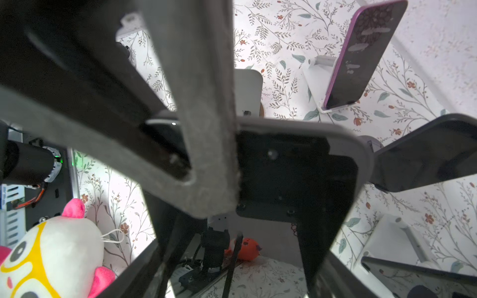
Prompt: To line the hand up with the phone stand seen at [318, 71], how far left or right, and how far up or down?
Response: 17.2 centimetres to the right, 5.8 centimetres up

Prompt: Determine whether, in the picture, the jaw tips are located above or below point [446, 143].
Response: below

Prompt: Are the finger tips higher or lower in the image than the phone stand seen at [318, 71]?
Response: lower

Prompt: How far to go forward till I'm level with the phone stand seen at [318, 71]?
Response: 30.4 centimetres

